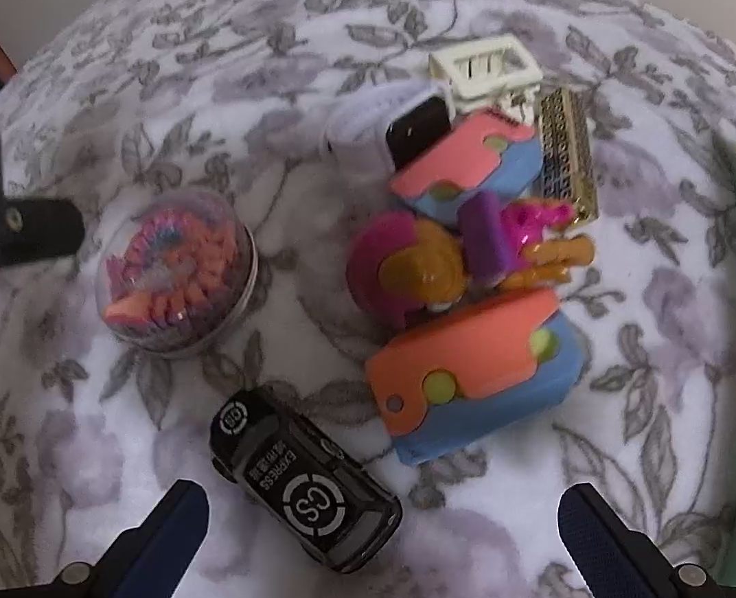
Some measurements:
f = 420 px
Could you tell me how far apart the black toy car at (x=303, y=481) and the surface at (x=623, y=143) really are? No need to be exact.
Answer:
Approx. 219 millimeters
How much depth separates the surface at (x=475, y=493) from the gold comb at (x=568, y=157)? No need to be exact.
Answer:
Approx. 31 millimeters
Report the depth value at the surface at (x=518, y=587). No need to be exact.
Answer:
Approx. 112 millimeters
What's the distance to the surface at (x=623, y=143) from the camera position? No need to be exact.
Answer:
Approx. 185 millimeters
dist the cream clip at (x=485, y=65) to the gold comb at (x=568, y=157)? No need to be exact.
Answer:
Approx. 68 millimeters
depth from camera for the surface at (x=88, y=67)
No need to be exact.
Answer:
Approx. 329 millimeters
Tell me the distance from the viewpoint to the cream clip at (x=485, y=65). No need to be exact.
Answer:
Approx. 185 millimeters
